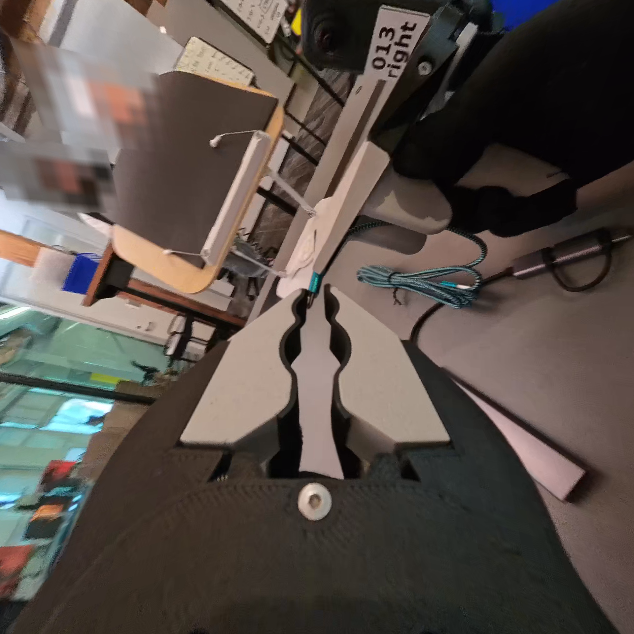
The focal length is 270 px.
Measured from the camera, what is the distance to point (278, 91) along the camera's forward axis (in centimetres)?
473.2

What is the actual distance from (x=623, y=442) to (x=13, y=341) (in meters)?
5.831

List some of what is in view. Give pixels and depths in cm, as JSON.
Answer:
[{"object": "thin grey strip", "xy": [521, 442], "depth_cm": 16.4}, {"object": "table", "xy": [509, 350], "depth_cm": 18.8}, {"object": "grey hub", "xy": [562, 257], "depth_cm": 17.5}, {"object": "teal USB-C plug", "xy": [314, 280], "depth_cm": 14.5}]

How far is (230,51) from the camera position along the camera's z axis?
4.940 meters

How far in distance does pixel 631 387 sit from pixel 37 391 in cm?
653.9

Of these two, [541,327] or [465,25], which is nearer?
[465,25]

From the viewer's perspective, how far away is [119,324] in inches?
141.94

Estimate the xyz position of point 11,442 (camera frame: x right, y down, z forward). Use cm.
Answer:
(-503.9, 206.6, 438.5)

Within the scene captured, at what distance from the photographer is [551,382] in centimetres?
16.3

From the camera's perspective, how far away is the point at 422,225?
0.456ft

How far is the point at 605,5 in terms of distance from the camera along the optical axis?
0.108 meters

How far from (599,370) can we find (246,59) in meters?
6.744

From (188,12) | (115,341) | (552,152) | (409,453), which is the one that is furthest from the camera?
(188,12)

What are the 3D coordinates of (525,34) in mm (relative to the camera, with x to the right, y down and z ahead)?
(91, -123, 116)

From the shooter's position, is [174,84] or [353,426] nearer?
[353,426]

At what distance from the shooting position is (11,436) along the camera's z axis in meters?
4.393

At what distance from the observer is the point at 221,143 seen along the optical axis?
0.426m

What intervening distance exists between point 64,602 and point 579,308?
0.240 m
